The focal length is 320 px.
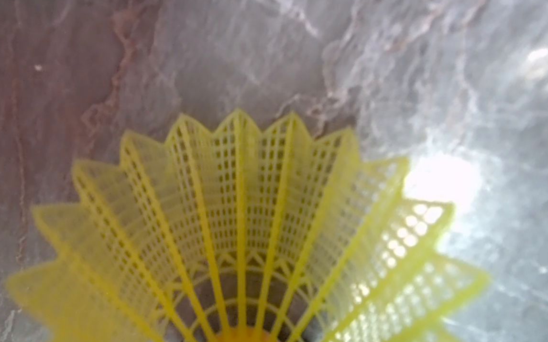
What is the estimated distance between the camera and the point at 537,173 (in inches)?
3.00

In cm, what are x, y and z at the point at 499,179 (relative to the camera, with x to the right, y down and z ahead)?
(5.0, 0.2, 7.7)

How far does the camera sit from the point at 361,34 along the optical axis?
69 millimetres

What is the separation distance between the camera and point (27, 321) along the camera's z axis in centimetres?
10.0

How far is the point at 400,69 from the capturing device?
0.071 metres

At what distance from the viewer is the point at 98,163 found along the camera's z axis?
3.20 inches

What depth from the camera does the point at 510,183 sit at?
0.077 metres

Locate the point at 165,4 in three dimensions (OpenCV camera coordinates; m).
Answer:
(-0.024, -0.034, 0.069)

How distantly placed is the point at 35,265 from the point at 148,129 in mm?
58

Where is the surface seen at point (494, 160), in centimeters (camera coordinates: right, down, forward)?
(4.8, -0.2, 7.6)

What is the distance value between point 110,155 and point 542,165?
0.100m

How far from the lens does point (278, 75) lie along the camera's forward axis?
0.072 metres

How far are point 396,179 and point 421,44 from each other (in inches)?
1.08

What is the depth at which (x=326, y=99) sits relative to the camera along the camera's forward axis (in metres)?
0.074

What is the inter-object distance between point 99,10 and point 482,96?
85 mm

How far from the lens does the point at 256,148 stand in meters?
0.078

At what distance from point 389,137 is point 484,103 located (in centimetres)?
1.9
